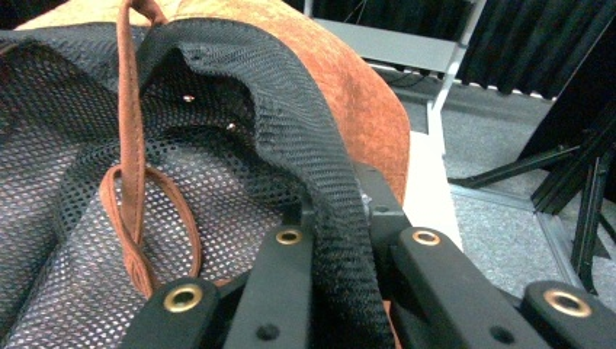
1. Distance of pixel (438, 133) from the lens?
155.8 centimetres.
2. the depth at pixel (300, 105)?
8.6 centimetres.
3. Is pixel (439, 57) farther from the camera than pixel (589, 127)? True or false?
True.
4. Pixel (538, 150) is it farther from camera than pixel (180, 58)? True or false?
True.
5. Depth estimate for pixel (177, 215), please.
10.1 centimetres.
